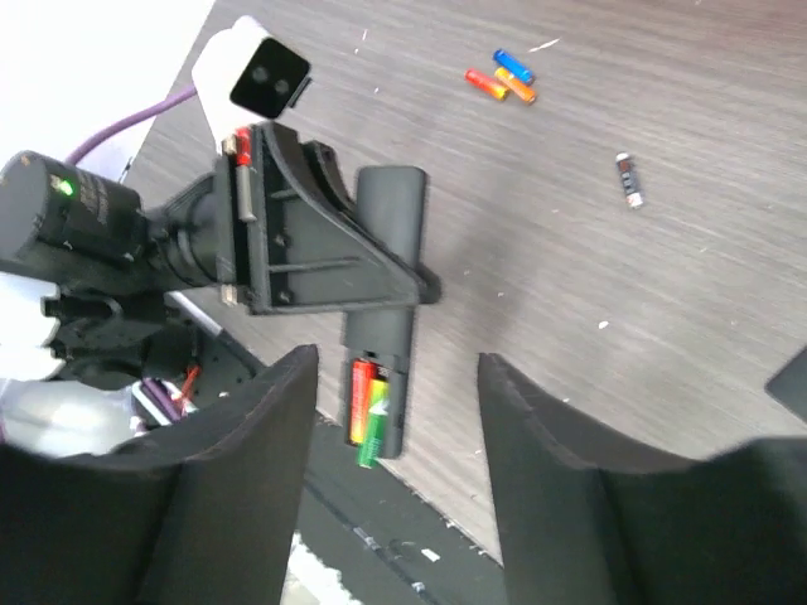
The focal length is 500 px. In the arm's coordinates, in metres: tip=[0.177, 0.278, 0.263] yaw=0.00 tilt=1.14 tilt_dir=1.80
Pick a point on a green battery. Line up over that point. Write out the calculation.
Green battery: at (380, 390)
Going straight down, the gripper lands at: (551, 390)
Gap right in the image: about -0.055 m
Gap up in the image: about -0.005 m
Image right, in the arm's axes = (cos(yaw), sin(yaw)) = (cos(0.00), sin(0.00)) = (1.000, 0.000)
Image up, in the arm's axes = (-sin(yaw), cos(yaw)) = (0.000, 1.000)
Move = gap right * image right + gap up * image up = -0.055 * (1.000, 0.000) + (-0.005) * (0.000, 1.000) = (-0.055, -0.005) m
Goal = tip + move = (0.177, 0.278) + (-0.055, -0.005) = (0.122, 0.273) m
Length of the move = sqrt((-0.055)^2 + (-0.005)^2) = 0.055 m
Lined up already (within 0.02 m)? 0.055 >= 0.02, so no
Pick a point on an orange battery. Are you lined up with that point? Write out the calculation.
Orange battery: at (525, 93)
Going straight down, the gripper lands at: (551, 390)
Gap right in the image: about -0.003 m
Gap up in the image: about 0.237 m
Image right, in the arm's axes = (cos(yaw), sin(yaw)) = (cos(0.00), sin(0.00)) = (1.000, 0.000)
Image up, in the arm's axes = (-sin(yaw), cos(yaw)) = (0.000, 1.000)
Move = gap right * image right + gap up * image up = -0.003 * (1.000, 0.000) + 0.237 * (0.000, 1.000) = (-0.003, 0.237) m
Goal = tip + move = (0.177, 0.278) + (-0.003, 0.237) = (0.174, 0.515) m
Length of the move = sqrt((-0.003)^2 + 0.237^2) = 0.237 m
Lined up (within 0.02 m)? 0.237 >= 0.02, so no
